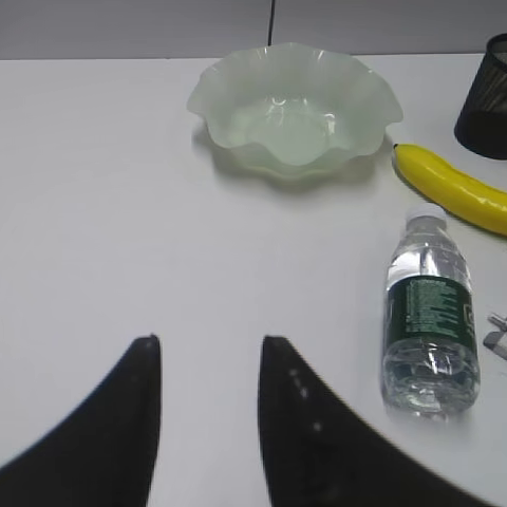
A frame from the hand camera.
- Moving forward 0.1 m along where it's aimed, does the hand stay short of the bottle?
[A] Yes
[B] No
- A
